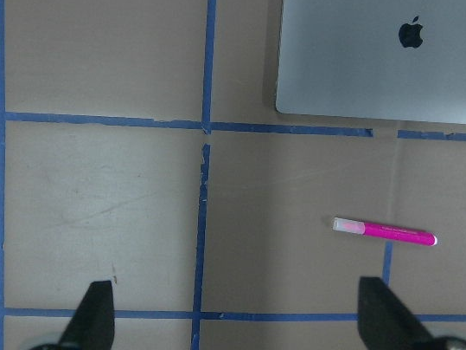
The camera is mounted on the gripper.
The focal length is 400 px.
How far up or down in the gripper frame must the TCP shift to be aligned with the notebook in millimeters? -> up by 158 millimetres
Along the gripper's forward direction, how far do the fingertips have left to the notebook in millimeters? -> 327 millimetres
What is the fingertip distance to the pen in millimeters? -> 403 millimetres
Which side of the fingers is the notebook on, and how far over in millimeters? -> right by 198 millimetres
